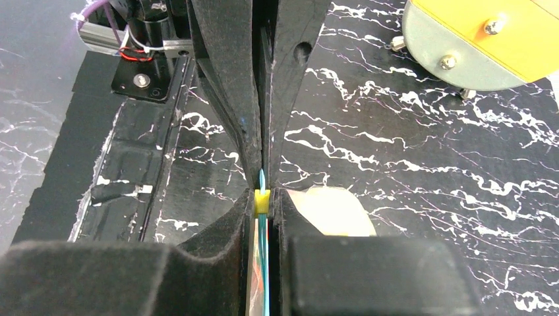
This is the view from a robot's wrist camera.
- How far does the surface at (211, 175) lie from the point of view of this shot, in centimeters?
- 35.9 cm
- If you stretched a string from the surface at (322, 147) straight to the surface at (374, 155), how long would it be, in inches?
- 3.3 in
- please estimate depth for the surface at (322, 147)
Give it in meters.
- 0.410 m
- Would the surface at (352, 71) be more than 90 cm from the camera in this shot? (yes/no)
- no
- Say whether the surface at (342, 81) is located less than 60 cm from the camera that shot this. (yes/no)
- yes
